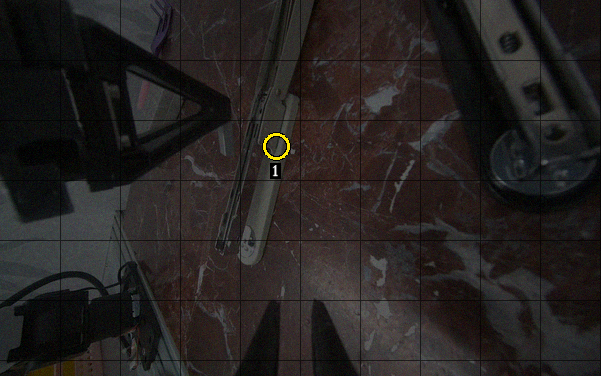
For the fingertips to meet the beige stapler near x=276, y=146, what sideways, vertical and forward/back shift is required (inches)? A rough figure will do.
Left: 0 inches, up: 1 inch, forward: 5 inches.

